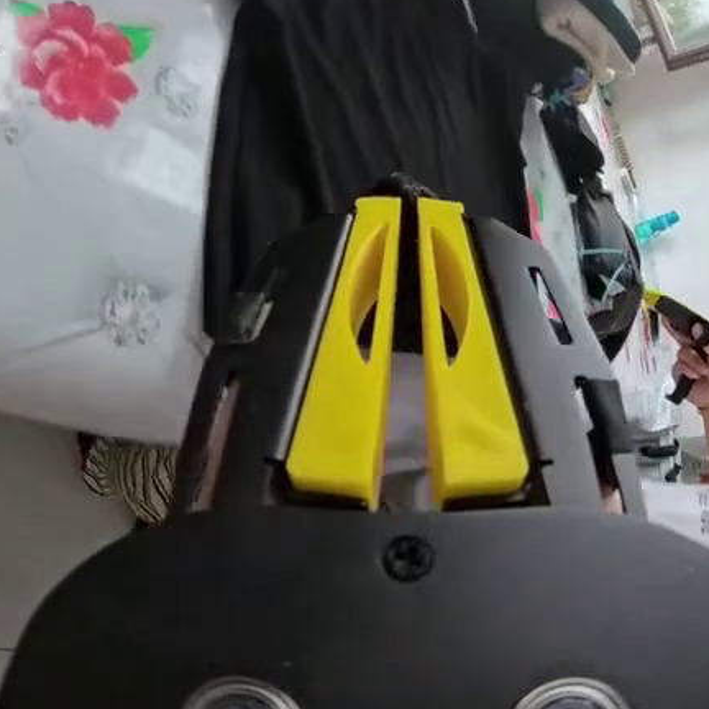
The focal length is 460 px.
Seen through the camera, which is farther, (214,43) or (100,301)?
(214,43)

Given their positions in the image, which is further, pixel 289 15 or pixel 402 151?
pixel 402 151

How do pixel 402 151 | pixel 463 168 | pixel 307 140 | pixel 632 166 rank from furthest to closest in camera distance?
pixel 632 166 → pixel 463 168 → pixel 402 151 → pixel 307 140

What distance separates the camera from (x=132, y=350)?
0.792ft

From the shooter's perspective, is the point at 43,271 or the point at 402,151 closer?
the point at 43,271

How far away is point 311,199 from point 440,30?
1.302 feet

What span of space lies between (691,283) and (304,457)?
2.539 meters

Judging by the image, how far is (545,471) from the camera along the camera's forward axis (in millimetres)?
68

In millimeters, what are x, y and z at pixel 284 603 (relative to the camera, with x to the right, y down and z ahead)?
(-9, 31, 55)

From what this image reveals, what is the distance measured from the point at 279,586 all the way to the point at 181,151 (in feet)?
0.899

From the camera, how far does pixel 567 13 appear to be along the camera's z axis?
0.641 metres

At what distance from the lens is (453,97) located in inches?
20.73

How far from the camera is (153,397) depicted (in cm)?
26.0

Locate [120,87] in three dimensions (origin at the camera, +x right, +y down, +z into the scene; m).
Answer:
(-0.147, -0.146, 0.227)

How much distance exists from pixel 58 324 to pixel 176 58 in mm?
188

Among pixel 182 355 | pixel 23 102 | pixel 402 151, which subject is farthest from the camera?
pixel 402 151

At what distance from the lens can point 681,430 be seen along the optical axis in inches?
78.72

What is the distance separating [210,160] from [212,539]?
10.91 inches

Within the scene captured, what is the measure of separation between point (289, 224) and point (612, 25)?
2.685 feet

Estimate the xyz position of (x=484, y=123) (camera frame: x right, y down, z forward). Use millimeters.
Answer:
(188, -327, 589)

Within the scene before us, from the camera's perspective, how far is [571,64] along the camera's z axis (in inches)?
28.57

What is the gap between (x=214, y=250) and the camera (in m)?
0.277

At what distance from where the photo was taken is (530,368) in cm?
7.9
